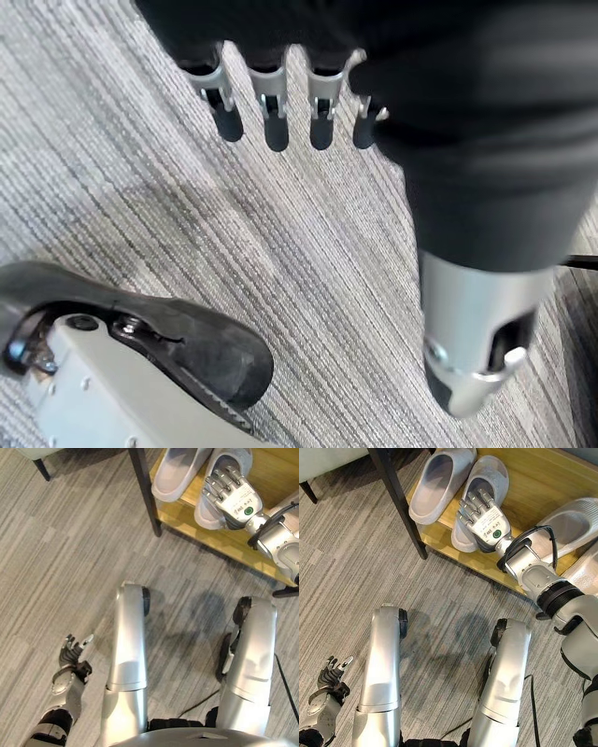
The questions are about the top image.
- Going by depth from the camera, is point column 290, row 67 the nearer one relative to point column 164, row 420? (yes/no)
= No.
- Need depth of point column 445, row 334 from the camera. (Unit: m) Number only.
= 0.077
- Does the gap between the lens and point column 452, row 396 exceed 0.07 metres? (yes/no)
= Yes.
- Is point column 201, row 125 nearer to the camera than point column 373, row 219, or the other way round?
= point column 201, row 125
